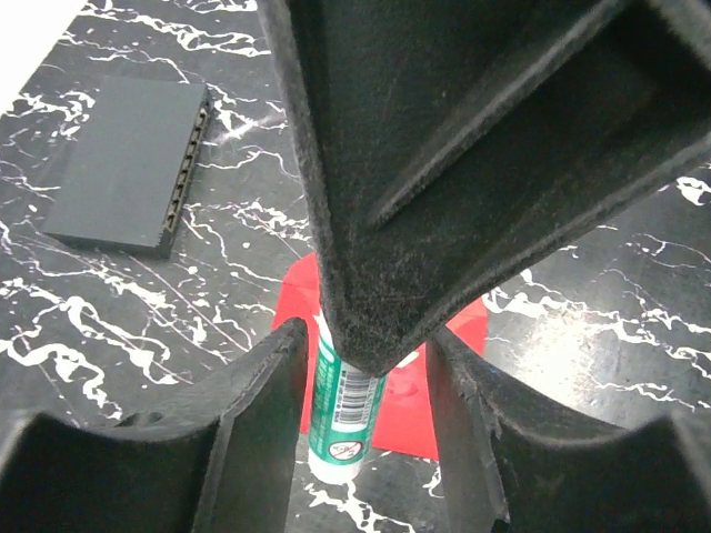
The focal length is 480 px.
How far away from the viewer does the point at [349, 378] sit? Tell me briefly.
Looks like 113 mm.
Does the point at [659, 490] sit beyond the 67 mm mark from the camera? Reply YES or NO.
NO.
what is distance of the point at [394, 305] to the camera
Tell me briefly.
About 89 mm.
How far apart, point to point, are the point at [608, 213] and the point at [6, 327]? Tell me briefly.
Around 468 mm, point to point.
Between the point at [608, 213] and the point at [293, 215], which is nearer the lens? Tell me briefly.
The point at [608, 213] is closer to the camera.
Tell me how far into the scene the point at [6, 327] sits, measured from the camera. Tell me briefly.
Depth: 401 mm.
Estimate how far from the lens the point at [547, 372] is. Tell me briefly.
Depth: 357 mm.
